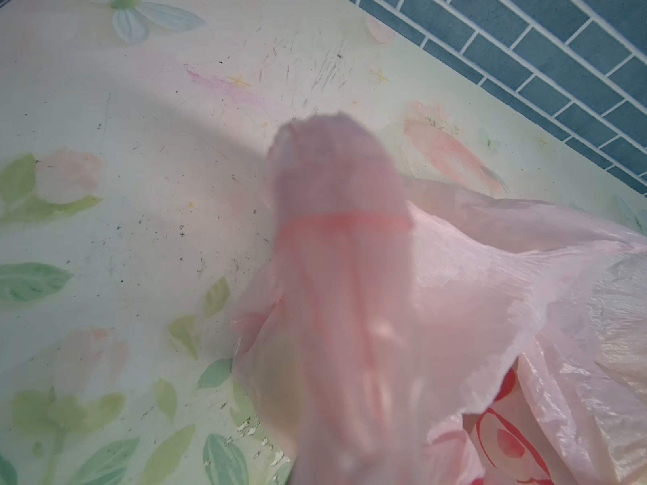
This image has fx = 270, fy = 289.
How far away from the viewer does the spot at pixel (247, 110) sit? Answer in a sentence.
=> The photo places the spot at pixel (247, 110) at a depth of 0.303m.
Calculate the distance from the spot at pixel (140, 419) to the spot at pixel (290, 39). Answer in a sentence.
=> Measured point to point, the spot at pixel (140, 419) and the spot at pixel (290, 39) are 0.405m apart.
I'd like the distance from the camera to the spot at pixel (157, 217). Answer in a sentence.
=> The distance between the camera and the spot at pixel (157, 217) comes out to 0.232m.
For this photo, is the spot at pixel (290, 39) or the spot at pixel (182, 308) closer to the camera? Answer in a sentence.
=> Of the spot at pixel (290, 39) and the spot at pixel (182, 308), nearest the camera position is the spot at pixel (182, 308).
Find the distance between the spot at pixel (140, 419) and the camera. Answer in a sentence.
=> The spot at pixel (140, 419) lies at roughly 0.178m from the camera.
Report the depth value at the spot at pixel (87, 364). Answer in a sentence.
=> From the lens, the spot at pixel (87, 364) is about 0.182m away.
